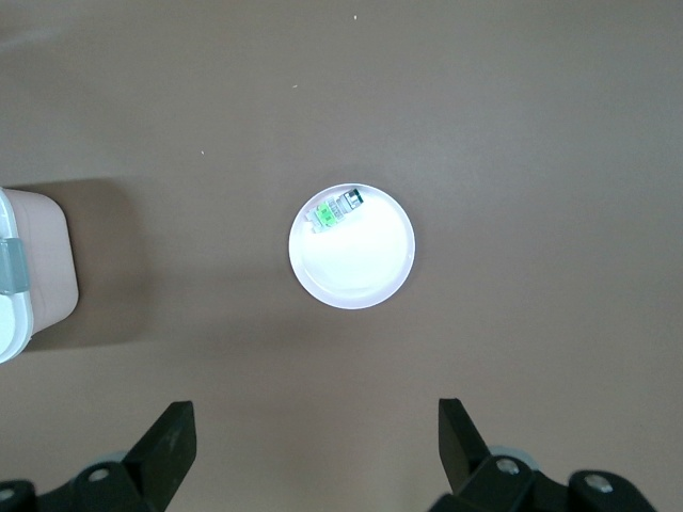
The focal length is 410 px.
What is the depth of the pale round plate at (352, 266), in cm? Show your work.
Actual size ≈ 18.4 cm
Opposite edges: (289, 246), (414, 246)
Size in pixels = 414 - 289 = 125 px
Distance = focal length * actual size / size in pixels = 410 * 18.4 / 125 = 60.4 cm
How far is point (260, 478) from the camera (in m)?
0.666
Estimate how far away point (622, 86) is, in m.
0.583
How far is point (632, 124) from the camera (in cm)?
58.9
